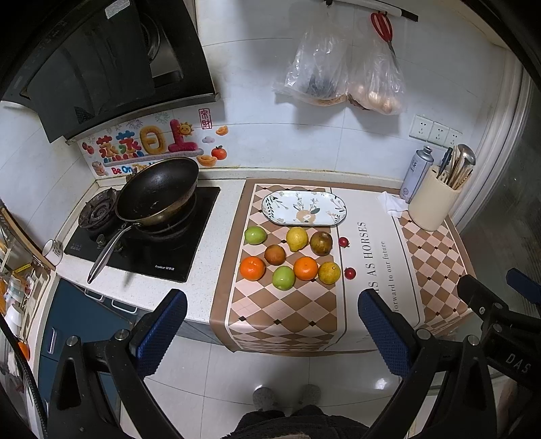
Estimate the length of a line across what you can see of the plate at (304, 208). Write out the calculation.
True size ≈ 27.7 cm
Edges: (261, 207), (346, 208)
Apparent size = √((346 − 261)² + (208 − 207)²) = 85 px
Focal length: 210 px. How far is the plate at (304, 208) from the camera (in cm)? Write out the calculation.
Distance from the camera = focal length × true size ÷ apparent size = 210 × 27.7 ÷ 85 = 68.4 cm
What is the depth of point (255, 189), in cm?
75.4
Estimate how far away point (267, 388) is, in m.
0.875
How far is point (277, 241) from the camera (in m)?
0.601
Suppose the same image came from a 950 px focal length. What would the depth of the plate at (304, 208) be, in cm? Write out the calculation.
Distance from the camera = focal length × true size ÷ apparent size = 950 × 27.7 ÷ 85 = 309.6 cm
